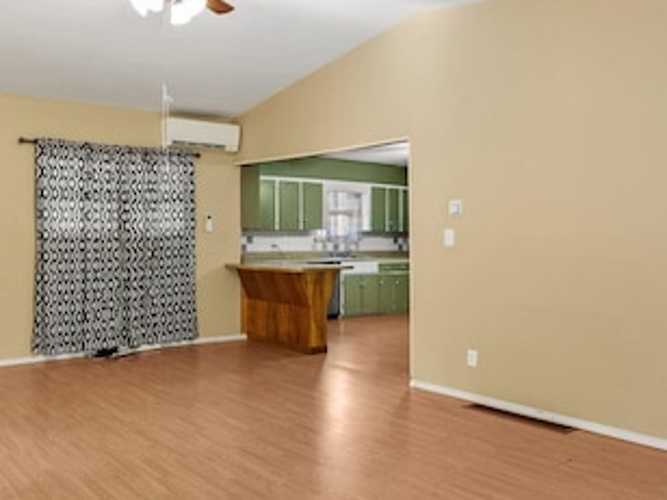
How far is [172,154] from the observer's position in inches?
262

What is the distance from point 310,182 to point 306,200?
0.26 m

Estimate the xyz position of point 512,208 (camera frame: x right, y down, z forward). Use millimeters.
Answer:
(1225, -291, 4591)

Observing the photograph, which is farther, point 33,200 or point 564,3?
point 33,200

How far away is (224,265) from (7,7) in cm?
375

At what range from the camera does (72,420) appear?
13.1ft

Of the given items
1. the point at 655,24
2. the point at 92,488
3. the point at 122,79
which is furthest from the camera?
the point at 122,79

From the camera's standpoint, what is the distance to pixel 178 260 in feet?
22.0

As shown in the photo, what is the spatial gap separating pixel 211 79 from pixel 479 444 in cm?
404

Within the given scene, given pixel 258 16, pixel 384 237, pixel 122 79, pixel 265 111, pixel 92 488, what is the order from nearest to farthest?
pixel 92 488 → pixel 258 16 → pixel 122 79 → pixel 265 111 → pixel 384 237

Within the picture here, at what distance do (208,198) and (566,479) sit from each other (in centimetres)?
484

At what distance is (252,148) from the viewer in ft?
22.8

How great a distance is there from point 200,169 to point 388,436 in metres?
4.10

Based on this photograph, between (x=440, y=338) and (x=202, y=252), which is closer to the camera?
(x=440, y=338)

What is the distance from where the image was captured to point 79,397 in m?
4.59

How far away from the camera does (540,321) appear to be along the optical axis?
447 centimetres

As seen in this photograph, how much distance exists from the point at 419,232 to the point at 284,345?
248cm

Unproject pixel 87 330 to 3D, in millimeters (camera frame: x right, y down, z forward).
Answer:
(-2470, 800, 6009)

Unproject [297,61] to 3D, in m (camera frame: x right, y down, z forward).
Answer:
(-0.36, -1.73, 5.75)

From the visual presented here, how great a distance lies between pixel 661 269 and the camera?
155 inches

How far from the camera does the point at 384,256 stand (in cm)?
1025

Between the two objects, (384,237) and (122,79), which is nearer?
(122,79)

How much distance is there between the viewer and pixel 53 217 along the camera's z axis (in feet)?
18.9
